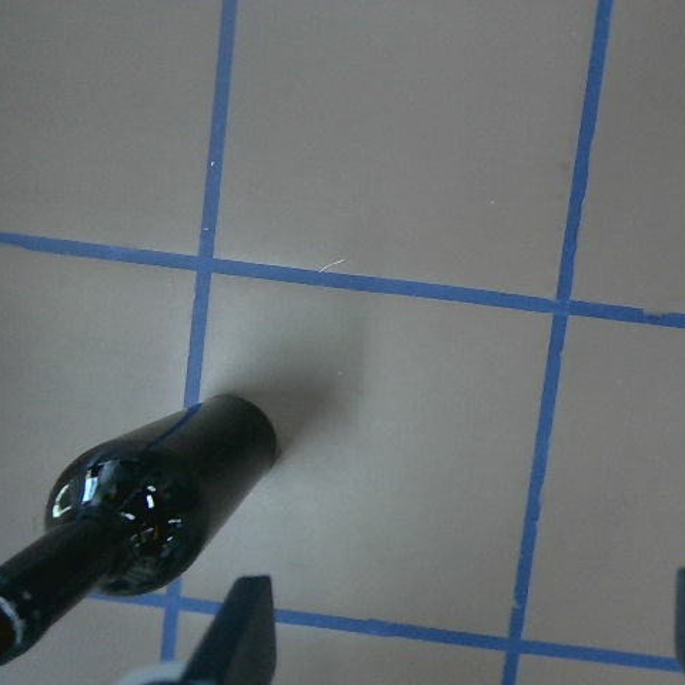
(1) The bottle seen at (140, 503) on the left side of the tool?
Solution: Yes.
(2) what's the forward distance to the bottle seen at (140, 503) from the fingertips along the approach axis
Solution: 12.7 cm ahead.
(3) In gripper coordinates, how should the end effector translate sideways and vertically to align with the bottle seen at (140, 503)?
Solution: Go 13.5 cm left and 2.3 cm down.
